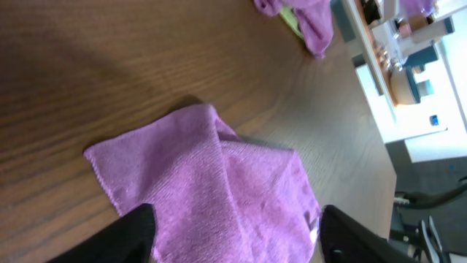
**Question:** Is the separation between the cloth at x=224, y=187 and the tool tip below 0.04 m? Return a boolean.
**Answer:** false

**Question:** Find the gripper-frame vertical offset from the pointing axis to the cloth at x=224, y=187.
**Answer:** down: 0.048 m

